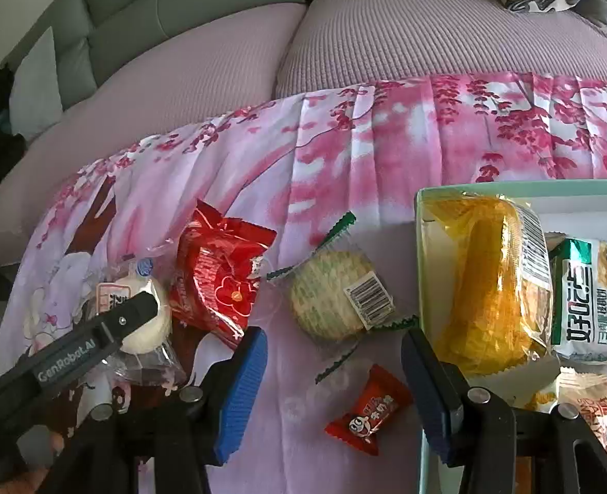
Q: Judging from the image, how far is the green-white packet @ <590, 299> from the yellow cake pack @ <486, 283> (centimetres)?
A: 6.5
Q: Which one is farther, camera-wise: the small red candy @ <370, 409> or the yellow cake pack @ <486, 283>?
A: small red candy
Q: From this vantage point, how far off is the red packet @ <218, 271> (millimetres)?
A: 175
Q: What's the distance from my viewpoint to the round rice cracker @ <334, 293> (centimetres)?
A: 16.2
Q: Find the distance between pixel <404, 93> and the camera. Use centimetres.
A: 25.4
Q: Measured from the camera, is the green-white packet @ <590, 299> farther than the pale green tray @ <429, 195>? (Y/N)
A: N
